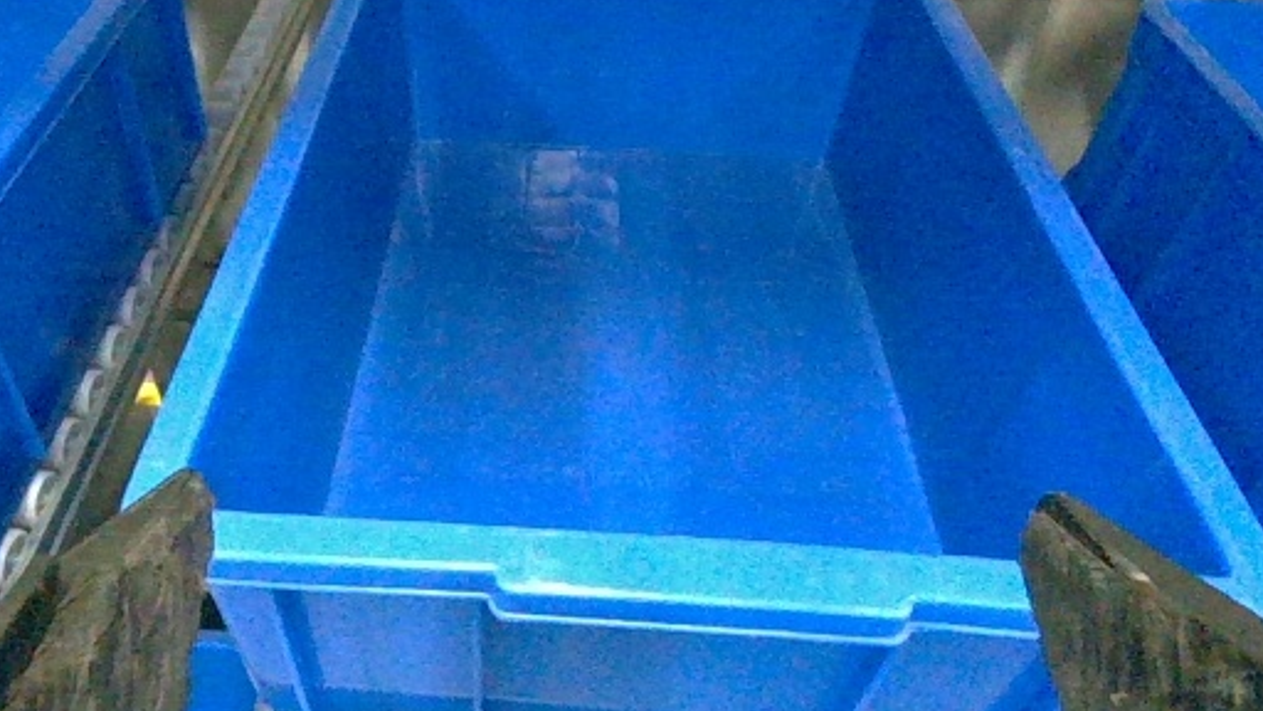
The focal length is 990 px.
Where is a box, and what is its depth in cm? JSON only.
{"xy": [716, 576], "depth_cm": 28.9}
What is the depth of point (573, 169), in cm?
75.8
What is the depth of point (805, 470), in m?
0.535
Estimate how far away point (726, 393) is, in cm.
57.8
